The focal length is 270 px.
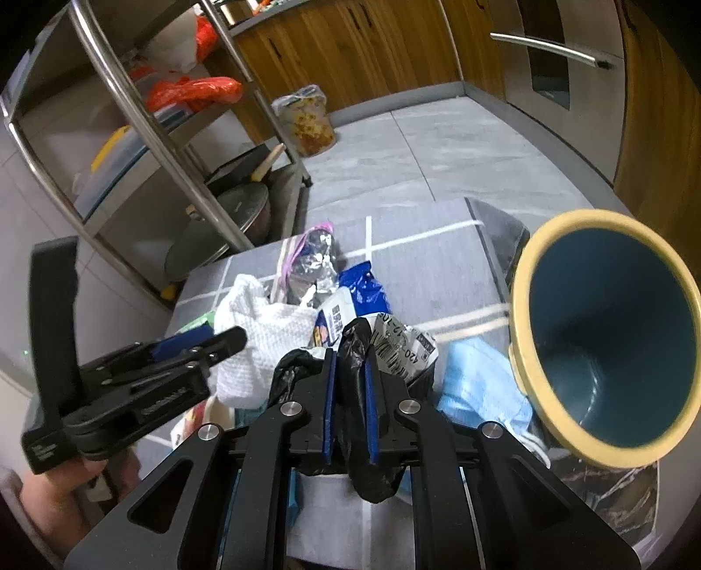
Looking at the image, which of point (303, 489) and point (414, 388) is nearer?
point (414, 388)

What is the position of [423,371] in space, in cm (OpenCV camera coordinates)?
(4.6, 5.2, 16.3)

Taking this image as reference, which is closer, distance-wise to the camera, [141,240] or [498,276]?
[498,276]

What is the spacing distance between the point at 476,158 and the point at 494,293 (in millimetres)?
714

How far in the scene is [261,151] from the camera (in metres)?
0.73

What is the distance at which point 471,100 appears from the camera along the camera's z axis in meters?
1.04

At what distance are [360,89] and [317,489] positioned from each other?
150.4 cm

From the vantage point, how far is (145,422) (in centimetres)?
8.3

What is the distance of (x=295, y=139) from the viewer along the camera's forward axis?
1078mm

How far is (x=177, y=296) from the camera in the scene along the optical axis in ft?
1.61

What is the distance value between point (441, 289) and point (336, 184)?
0.76m

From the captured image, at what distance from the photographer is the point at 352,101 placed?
1155 millimetres

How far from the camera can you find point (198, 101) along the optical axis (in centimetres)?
38.8

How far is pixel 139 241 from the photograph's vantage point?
592 mm

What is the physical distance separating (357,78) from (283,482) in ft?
4.87

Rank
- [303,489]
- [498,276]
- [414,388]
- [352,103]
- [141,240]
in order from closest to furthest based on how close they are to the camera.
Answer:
1. [414,388]
2. [303,489]
3. [498,276]
4. [141,240]
5. [352,103]

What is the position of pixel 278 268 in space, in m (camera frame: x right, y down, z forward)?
(-0.101, -0.029, 0.367)
